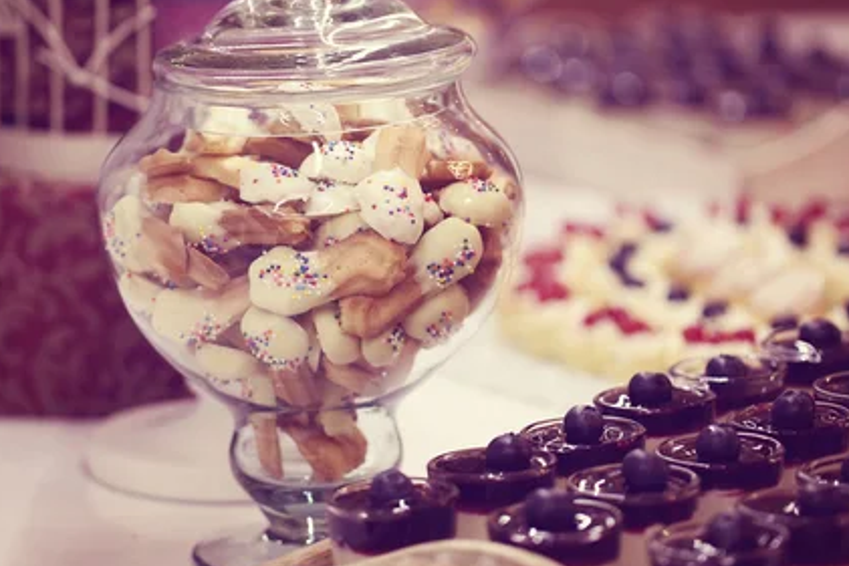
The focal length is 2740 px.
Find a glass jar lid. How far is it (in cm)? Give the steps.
Position in the image: (315, 27)
Edge pixels: (158, 55), (460, 31)
Span in the image = √((460 - 158)² + (55 - 31)²) = 303 px
Real span ≈ 11.6 cm
Distance = focal length · real span / span in the image = 2740 · 11.6 / 303 = 104.9 cm
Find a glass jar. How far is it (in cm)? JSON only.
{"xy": [311, 224], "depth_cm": 102.1}
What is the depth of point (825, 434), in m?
1.018
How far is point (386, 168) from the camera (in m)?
1.033
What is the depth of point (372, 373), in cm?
104.6
